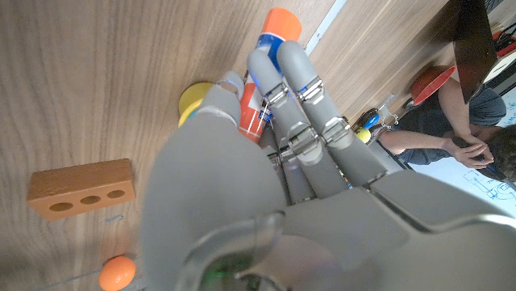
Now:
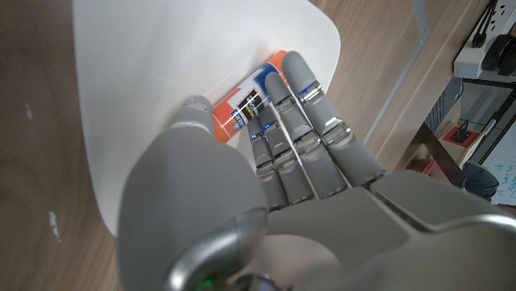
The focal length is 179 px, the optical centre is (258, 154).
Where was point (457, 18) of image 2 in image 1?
out of view
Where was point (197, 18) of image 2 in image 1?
out of view
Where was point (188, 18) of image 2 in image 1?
out of view
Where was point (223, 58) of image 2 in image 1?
out of view
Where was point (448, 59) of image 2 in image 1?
out of view
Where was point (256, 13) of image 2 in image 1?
out of view
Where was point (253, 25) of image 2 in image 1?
out of view
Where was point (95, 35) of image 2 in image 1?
out of view
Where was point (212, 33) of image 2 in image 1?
out of view
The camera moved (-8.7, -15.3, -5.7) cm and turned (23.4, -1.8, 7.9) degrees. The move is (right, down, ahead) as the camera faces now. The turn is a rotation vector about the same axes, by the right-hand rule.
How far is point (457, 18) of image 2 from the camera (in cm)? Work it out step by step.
Same point in image 1: out of view, so can't triangulate
Depth ≈ 31.9 cm
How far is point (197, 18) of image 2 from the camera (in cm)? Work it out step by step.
Same point in image 1: out of view, so can't triangulate
Depth ≈ 12.0 cm
